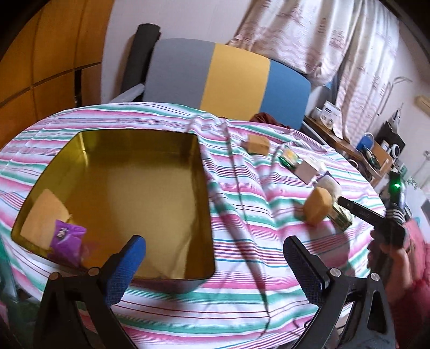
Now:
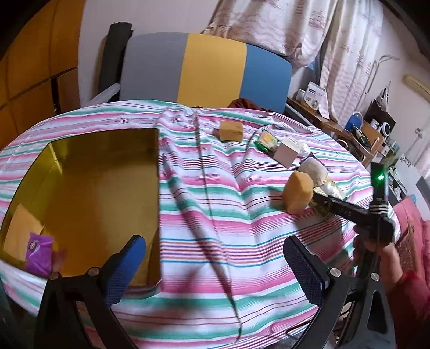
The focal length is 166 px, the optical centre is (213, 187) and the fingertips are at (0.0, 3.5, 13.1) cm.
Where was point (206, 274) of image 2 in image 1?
[243, 271]
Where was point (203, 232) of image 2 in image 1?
[241, 234]
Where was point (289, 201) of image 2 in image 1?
[310, 213]
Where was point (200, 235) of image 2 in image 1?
[238, 236]
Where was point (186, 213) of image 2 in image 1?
[224, 215]
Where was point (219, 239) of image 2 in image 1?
[254, 241]
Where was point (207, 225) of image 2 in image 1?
[244, 227]
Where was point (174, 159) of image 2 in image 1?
[210, 165]
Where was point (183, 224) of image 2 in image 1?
[221, 225]
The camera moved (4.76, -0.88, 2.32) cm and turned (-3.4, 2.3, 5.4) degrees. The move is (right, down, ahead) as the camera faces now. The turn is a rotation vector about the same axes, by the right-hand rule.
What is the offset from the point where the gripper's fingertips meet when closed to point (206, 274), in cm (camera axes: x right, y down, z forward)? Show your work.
In image 1: (243, 271)
Lens distortion: too large to triangulate
Depth: about 17.6 cm
Right of the camera: about -0.8 cm
Down from the camera: about 10.2 cm
Offset = (right, down, depth) - fingertips = (-0.8, 10.2, 17.6) - (0.0, 3.5, 13.1) = (-0.8, 6.7, 4.5) cm
If I closed now, would that point be between the fingertips? no
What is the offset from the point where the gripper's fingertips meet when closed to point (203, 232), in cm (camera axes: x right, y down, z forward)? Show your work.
In image 1: (241, 234)
Lens distortion: small
Without the rotation = (241, 234) rotated by (3.4, -2.3, -5.4) degrees = (238, 221)
Shift in x = 238 - 203 = 35 px
Pixels from centre = 238 - 213 = 25 px
Depth = (focal length * move right - pixels from centre * move ahead) / shift = (166 * 4.76 - 25 * 2.32) / 35 = (790.16 - 58) / 35 = 732.16 / 35 = 20.9 cm
Right of the camera: about -1.3 cm
Down from the camera: about 5.9 cm
Offset = (right, down, depth) - fingertips = (-1.3, 5.9, 20.9) - (0.0, 3.5, 13.1) = (-1.3, 2.4, 7.8) cm
If I closed now, would that point be between the fingertips? no
